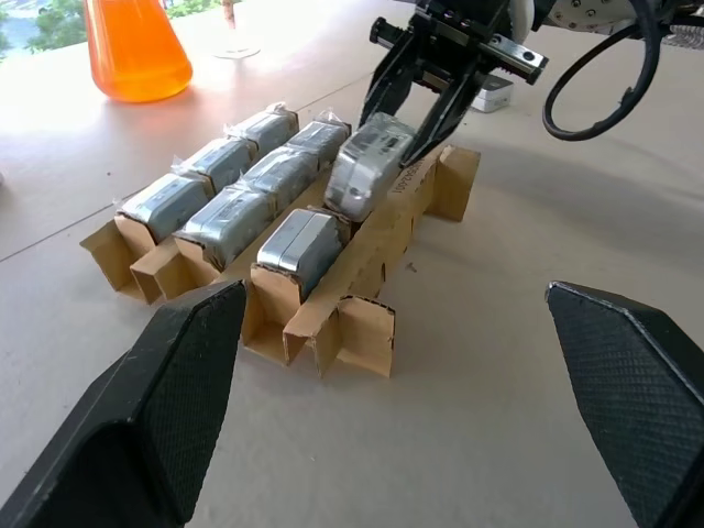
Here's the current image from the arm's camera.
[request] So how far away from us is the surface at (301, 420) in this picture, in millimetres?
[reply] 185 millimeters.
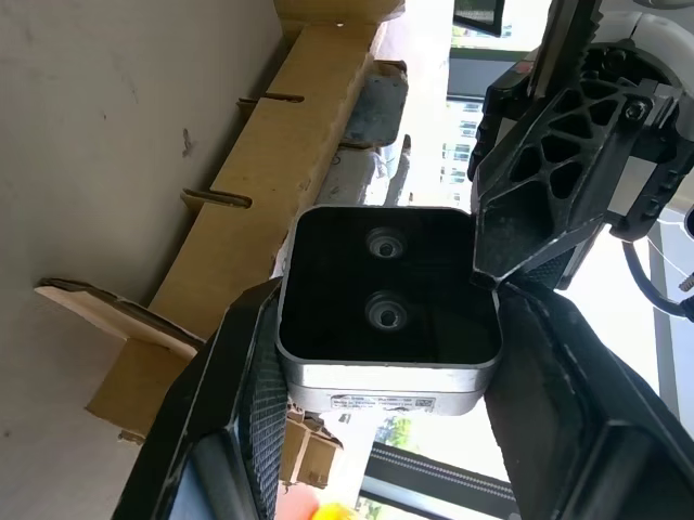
[request] So how far away from us is the surface at (115, 218) in this picture, in millimetres?
[reply] 115 millimeters.
